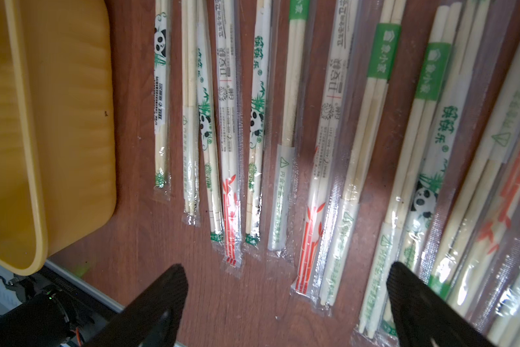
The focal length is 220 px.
(1) Specify the displacement of the fingertips to the yellow storage box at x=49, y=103, resolved along the gripper's left-right, up-down and forward-back axes. Report lengths in centimeters. Positive means right and up and forward.
Solution: (-17, 5, 9)
